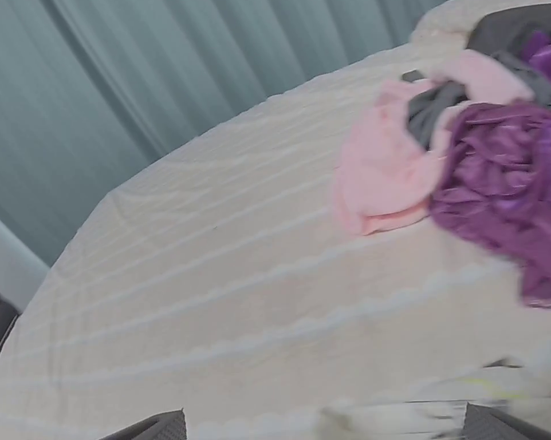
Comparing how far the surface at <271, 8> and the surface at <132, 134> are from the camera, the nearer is the surface at <271, 8>.
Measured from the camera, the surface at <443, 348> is 16.2 centimetres away.
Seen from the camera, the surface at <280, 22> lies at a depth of 118.7 centimetres.
